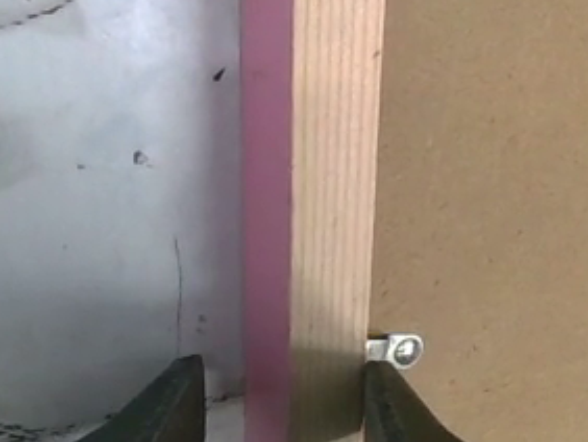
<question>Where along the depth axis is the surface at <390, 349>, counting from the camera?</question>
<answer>16cm</answer>
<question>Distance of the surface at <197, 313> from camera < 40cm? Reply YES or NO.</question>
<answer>YES</answer>
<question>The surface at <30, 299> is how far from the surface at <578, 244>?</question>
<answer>11cm</answer>
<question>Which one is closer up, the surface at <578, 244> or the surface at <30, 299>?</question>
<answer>the surface at <30, 299></answer>
